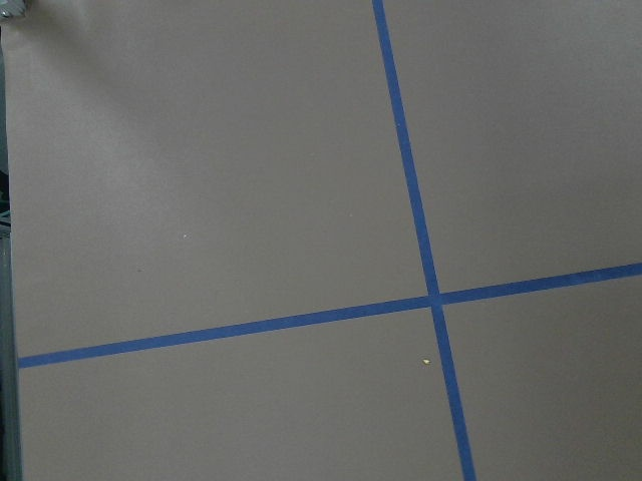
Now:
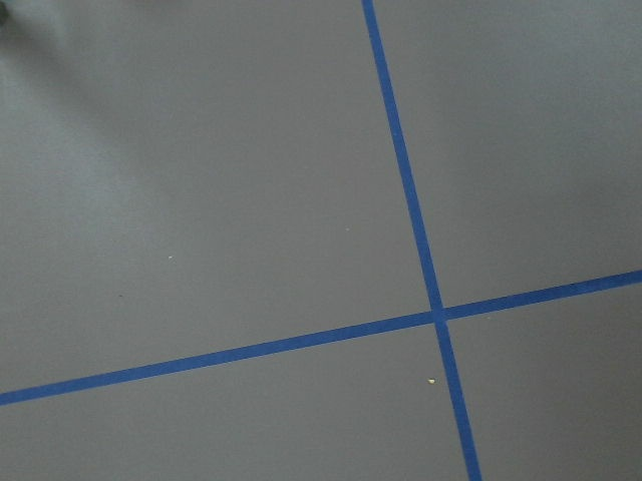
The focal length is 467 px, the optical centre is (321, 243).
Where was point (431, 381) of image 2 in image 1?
[426, 362]
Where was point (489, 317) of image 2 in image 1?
[483, 303]
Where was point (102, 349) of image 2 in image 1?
[121, 319]
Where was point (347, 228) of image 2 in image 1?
[351, 214]
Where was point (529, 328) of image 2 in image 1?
[521, 315]
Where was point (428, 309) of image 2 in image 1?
[426, 293]
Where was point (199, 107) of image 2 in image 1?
[214, 93]
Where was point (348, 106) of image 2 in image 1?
[357, 95]
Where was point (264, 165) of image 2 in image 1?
[274, 151]
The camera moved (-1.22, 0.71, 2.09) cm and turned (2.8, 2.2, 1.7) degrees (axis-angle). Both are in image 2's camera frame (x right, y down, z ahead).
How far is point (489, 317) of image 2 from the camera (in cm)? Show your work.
Same point in image 1: (483, 303)
Lens distortion: small
With the camera's turn undone = (483, 303) rotated by (-2.8, -2.2, -1.7) degrees = (466, 321)
Disparity in x = 466 - 489 = -23 px
Pixels from centre = 466 - 321 = 145 px
Depth = (focal length × move right - pixels from centre × move ahead) / disparity = (467 × (-1.22) - 145 × 2.09) / (-23) = (-569.74 - 303.05) / (-23) = -872.79 / (-23) = 37.9 cm
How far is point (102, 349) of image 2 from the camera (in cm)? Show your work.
Same point in image 1: (121, 319)
Lens distortion: small
With the camera's turn undone = (121, 319) rotated by (-2.8, -2.2, -1.7) degrees = (100, 351)
Disparity in x = 100 - 102 = -2 px, too small to triangulate
Estimated depth ≈ 40.7 cm
